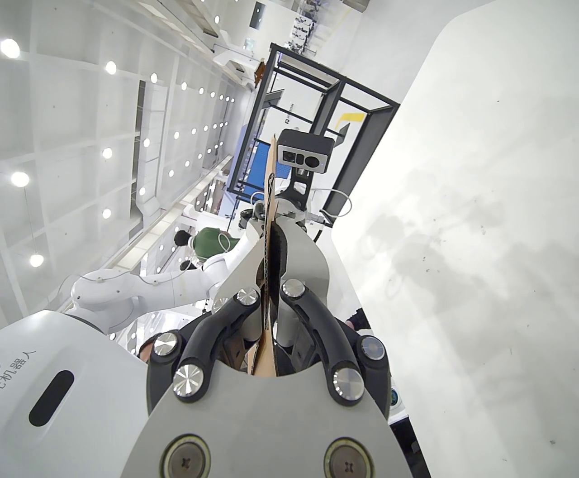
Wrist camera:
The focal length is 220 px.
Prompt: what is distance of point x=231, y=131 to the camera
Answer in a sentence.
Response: Its depth is about 585 centimeters.

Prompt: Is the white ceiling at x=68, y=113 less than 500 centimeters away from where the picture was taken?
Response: yes

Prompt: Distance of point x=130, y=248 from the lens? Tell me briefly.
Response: Roughly 447 centimeters.

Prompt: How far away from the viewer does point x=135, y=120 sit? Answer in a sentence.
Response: Point x=135, y=120 sits about 376 centimeters away.

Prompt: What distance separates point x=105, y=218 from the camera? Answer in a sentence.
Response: That's 383 centimeters.

